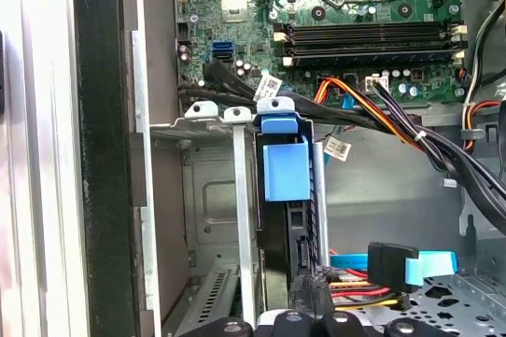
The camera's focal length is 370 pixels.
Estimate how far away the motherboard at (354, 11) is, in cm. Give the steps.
Physical span ≈ 24.1 cm
Endpoints: (176, 11), (459, 11)
Span in pixels = 459 - 176 = 283 px
Distance from the camera = focal length · physical span / span in pixels = 370 · 24.1 / 283 = 31.5 cm
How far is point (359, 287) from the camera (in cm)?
17.1
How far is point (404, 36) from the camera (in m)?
0.309
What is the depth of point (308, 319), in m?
0.119
